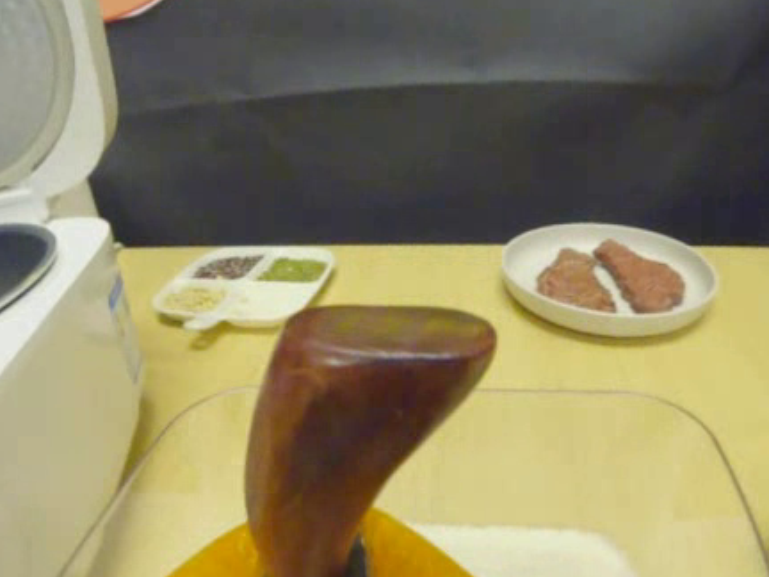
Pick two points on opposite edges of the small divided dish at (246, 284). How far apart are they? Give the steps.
True size ≈ 17.0 cm
Opposite edges: (153, 300), (329, 278)
Size in pixels = √((329 − 153)² + (300 − 278)²) = 177 px
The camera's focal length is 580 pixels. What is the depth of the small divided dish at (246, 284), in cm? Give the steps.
Depth = focal length × true size ÷ size in pixels = 580 × 17.0 ÷ 177 = 55.7 cm
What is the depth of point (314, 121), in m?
0.68
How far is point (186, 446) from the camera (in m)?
0.34
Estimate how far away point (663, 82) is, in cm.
55.6
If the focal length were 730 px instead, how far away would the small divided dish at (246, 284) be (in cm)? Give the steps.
Depth = focal length × true size ÷ size in pixels = 730 × 17.0 ÷ 177 = 70.1 cm
